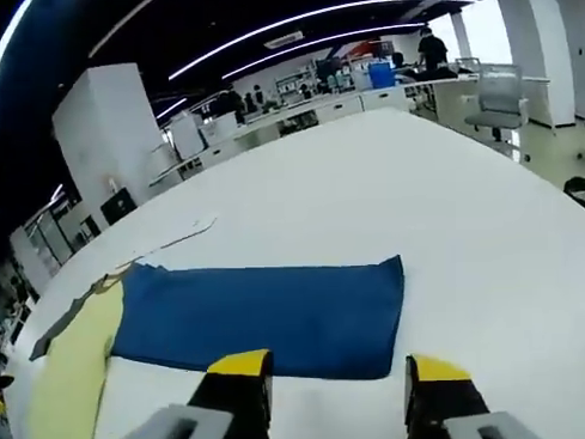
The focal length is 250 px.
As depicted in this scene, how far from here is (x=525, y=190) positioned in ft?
0.570

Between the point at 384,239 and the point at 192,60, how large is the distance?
215.03 inches

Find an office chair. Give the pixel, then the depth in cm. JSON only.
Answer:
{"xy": [495, 110], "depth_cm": 149.4}

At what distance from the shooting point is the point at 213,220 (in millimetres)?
400

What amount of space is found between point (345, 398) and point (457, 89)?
9.156 feet

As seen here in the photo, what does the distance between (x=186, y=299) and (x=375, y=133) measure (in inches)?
18.92

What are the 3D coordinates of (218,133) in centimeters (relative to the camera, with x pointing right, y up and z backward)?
(-71.9, 81.0, -222.0)

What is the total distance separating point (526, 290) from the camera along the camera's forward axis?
0.334 feet

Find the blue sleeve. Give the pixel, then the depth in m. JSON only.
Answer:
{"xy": [262, 313], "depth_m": 0.179}

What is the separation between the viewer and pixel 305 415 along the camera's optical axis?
103mm

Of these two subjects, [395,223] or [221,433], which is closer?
[221,433]

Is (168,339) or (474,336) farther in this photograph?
(168,339)

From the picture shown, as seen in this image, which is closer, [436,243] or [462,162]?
[436,243]

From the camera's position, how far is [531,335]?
0.259ft

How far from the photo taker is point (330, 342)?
13.6cm

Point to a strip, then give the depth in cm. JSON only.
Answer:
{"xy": [178, 236], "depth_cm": 41.0}

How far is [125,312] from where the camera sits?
0.865ft

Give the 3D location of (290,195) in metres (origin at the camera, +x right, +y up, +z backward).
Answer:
(-0.004, 0.034, -0.359)

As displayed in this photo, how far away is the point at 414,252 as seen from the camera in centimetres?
17.6

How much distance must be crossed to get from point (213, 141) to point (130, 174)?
3.839ft
